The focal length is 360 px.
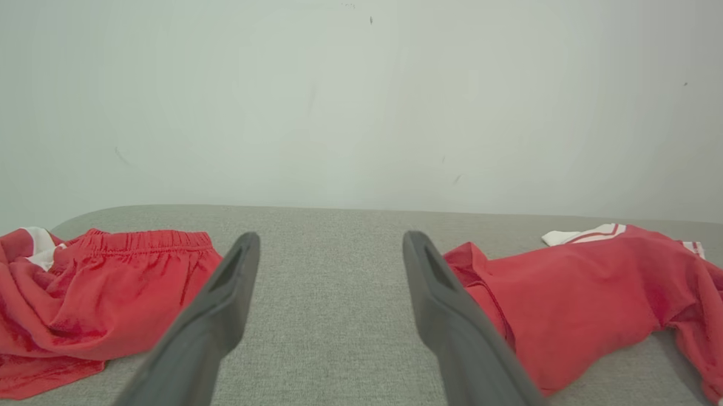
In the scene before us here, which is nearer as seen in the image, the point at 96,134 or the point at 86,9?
the point at 86,9

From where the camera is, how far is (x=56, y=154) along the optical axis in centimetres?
55.5

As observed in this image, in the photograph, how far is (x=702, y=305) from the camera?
0.277m

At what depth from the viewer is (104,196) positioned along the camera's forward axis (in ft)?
1.934

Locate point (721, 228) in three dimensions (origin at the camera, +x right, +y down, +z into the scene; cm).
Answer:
(55.6, 3.9, 57.0)

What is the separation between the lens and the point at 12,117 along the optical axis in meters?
0.525

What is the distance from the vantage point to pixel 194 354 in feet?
0.213

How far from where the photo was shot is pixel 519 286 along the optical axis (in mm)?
267

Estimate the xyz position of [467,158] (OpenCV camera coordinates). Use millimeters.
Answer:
(186, -78, 659)

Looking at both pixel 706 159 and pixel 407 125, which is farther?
pixel 706 159

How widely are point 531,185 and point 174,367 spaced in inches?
28.58

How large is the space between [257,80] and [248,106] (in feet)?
0.143

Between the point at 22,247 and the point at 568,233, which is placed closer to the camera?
the point at 22,247

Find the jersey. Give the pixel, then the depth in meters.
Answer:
(592, 300), 0.283 meters

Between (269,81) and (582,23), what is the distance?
504 millimetres

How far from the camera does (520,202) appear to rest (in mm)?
703

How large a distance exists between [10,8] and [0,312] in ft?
1.781

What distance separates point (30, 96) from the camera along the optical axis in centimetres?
52.0
